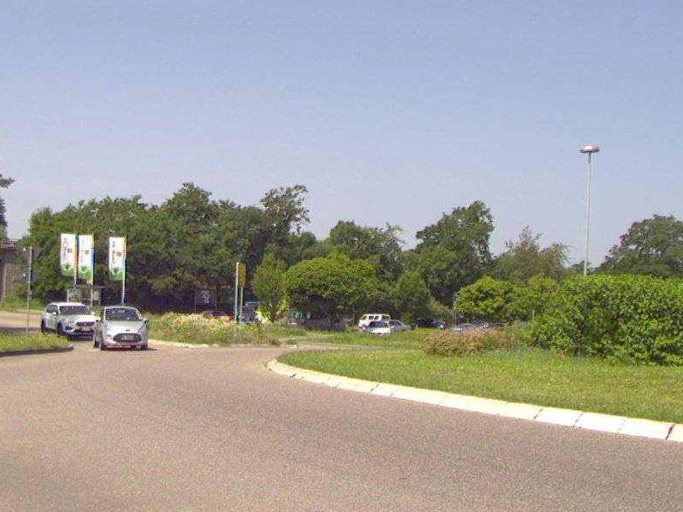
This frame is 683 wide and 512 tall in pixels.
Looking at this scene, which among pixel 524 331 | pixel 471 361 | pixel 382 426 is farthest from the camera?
pixel 524 331

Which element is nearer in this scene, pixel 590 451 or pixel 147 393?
pixel 590 451

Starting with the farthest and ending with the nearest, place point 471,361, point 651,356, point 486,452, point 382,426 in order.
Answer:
point 651,356, point 471,361, point 382,426, point 486,452

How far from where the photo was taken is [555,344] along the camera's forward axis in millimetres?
18304

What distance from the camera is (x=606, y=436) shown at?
30.0ft

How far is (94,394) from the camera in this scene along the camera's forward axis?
10994 mm

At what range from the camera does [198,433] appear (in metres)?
8.27

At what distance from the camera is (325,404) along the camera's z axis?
1076cm

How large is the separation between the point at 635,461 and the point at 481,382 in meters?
4.20

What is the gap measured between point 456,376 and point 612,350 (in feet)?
19.9

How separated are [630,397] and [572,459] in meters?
3.55

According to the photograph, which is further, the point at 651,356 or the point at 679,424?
the point at 651,356

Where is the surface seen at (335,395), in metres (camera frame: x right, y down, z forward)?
(-0.11, 1.82, 11.57)

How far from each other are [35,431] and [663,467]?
18.7 ft

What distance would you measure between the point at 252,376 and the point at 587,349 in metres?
7.12

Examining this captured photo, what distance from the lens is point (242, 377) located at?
45.2ft

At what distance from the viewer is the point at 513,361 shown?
16.1m

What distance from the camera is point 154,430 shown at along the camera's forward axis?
8389mm

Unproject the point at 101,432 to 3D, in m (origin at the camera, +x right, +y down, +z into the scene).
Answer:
(-2.41, 1.70, 8.24)

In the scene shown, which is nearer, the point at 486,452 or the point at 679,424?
the point at 486,452

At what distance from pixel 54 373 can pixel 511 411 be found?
25.2ft

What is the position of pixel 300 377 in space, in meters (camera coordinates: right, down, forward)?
(-0.71, 1.92, 13.98)

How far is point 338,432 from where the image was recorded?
8.57 meters
